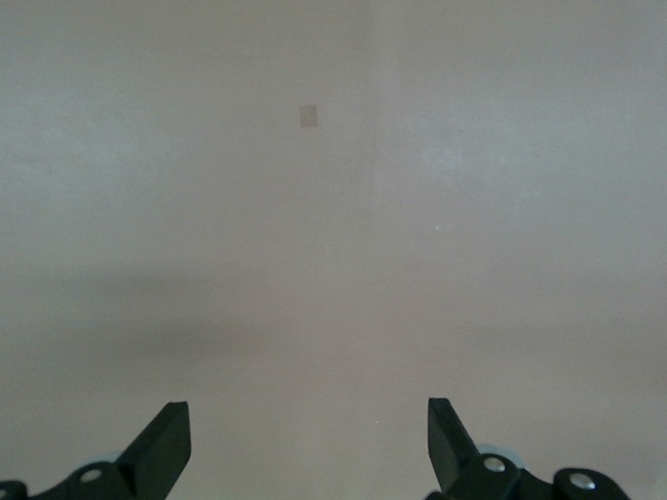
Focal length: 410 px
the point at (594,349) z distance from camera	64.2 centimeters
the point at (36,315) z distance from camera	58.0 centimeters
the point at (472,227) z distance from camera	60.1 centimeters
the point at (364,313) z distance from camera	61.0 centimeters
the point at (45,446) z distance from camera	60.9 centimeters
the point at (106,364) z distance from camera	59.7 centimeters
